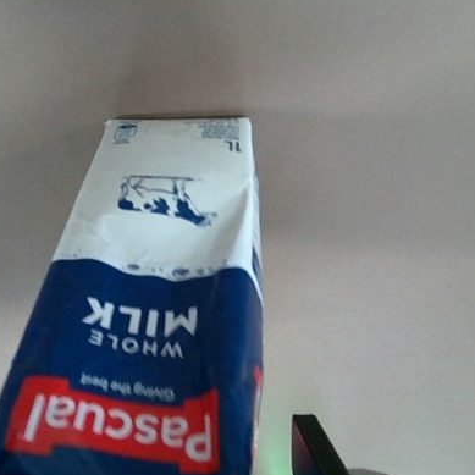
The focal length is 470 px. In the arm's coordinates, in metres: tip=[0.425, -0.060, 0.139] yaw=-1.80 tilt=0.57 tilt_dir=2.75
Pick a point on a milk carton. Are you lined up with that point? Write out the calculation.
Milk carton: pixel (158, 373)
Going straight down, the gripper lands at: (185, 200)
Error right in the picture ≈ 0.005 m, after correcting for the viewing angle (in raw pixels, the point is left of the landing spot)
Error up in the picture ≈ 0.041 m, after correcting for the viewing angle (in raw pixels, the point is below the landing spot)
Picture right, in the arm's axes = (cos(yaw), sin(yaw)) = (cos(-1.80), sin(-1.80)) = (-0.227, -0.974)
Picture up, in the arm's axes = (-sin(yaw), cos(yaw)) = (0.974, -0.227)
Move = error right × picture right + error up × picture up = 0.005 × (-0.227, -0.974) + 0.041 × (0.974, -0.227) = (0.039, -0.014) m
New position = tip + move = (0.425, -0.060) + (0.039, -0.014) = (0.464, -0.074) m
Length of the move = √(0.039² + (-0.014)²) = 0.041 m
Lined up (within 0.02 m)? 0.041 ≥ 0.02, so no
